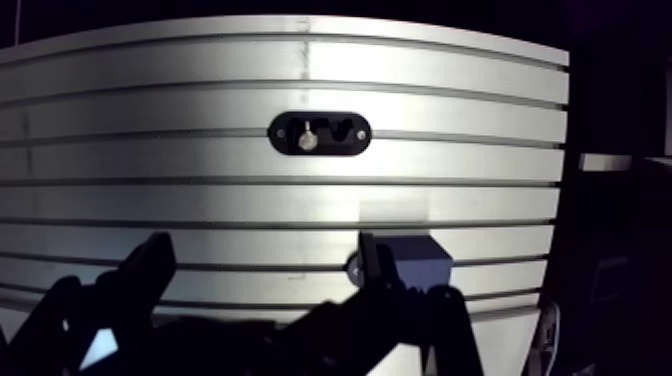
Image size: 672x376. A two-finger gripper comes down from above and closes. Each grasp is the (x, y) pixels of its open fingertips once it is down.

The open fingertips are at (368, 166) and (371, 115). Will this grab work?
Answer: No

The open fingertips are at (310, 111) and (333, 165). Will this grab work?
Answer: Yes

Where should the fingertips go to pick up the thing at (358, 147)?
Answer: [[310, 171], [331, 105]]

